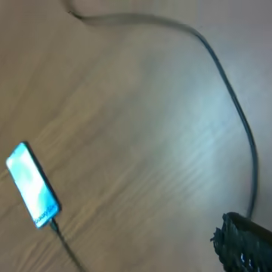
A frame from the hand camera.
Depth to the charger @ x=232, y=95, please.
A: 64.3 cm
B: 265.2 cm
C: 130.6 cm
D: 31.7 cm
D: 31.7 cm

Compute the depth of the phone @ x=33, y=185 in camera coordinates.
A: 45.0 cm
B: 73.5 cm
A: 45.0 cm

How far away from the viewer does pixel x=155, y=223 sit?
A: 76.8 cm
B: 35.4 cm
B: 35.4 cm

From the camera, how far is pixel x=69, y=216?
A: 41.7 cm
B: 86.7 cm
A: 41.7 cm

